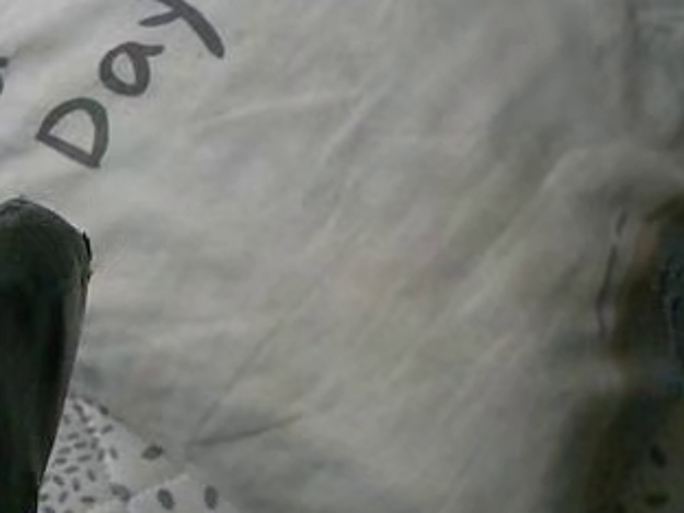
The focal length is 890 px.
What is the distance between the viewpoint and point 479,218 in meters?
0.24

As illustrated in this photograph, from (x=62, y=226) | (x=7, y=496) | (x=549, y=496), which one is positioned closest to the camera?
(x=7, y=496)

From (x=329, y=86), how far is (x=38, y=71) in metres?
0.09

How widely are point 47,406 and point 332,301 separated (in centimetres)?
14.5

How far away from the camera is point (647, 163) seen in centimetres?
25.5

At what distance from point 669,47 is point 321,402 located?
0.478 feet

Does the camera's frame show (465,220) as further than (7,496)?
Yes

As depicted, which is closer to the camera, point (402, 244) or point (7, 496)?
point (7, 496)

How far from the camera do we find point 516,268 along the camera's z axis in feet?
0.77

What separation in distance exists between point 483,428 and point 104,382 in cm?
11.6

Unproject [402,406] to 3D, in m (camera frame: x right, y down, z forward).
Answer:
(0.015, 0.038, 0.227)

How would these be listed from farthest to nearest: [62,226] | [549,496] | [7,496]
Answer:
[549,496], [62,226], [7,496]

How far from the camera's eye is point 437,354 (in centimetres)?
22.8

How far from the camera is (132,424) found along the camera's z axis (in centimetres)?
28.8

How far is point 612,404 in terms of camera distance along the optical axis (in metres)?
0.24

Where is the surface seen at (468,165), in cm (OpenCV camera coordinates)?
(3.4, -2.4, 23.9)

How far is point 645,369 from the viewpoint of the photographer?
10.08 inches

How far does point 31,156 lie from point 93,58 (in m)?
0.03

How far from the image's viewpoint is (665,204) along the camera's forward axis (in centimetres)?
25.9

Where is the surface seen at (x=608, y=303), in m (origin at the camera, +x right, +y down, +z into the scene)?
(0.072, 0.013, 0.245)

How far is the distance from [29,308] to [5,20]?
20.9 cm

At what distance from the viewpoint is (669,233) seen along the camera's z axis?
26.0cm
